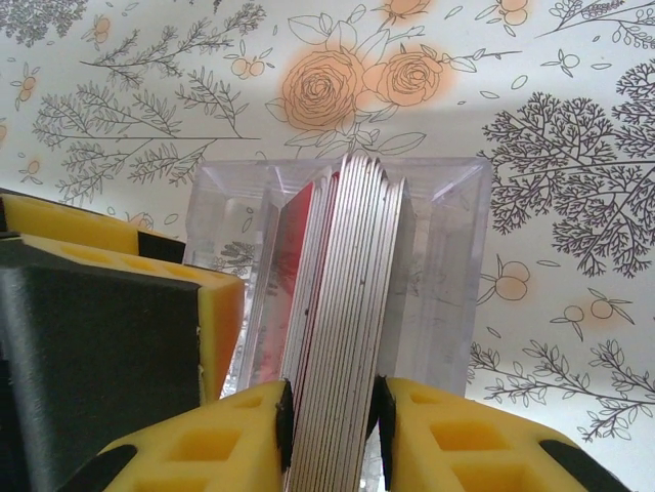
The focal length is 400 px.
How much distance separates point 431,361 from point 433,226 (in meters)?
0.053

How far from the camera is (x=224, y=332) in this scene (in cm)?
10.4

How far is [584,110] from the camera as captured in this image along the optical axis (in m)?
0.153

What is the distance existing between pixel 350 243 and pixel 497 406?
0.318 feet

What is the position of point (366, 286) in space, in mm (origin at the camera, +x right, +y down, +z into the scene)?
(8, 9, 91)

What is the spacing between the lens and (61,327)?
0.072 meters

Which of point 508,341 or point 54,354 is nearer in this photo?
point 54,354

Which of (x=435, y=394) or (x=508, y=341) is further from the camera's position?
(x=508, y=341)

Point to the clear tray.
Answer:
(450,256)

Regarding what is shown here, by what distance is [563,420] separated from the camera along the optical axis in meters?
0.138

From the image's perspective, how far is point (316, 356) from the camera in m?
0.090

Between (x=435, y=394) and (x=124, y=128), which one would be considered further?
(x=124, y=128)

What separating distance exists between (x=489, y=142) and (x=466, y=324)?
73mm

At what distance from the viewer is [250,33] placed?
0.674 feet

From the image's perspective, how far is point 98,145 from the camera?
0.223m

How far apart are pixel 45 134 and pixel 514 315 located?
27.2 centimetres

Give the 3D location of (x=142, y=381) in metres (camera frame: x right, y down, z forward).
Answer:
(-0.040, 0.029, 0.085)

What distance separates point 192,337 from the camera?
0.300ft
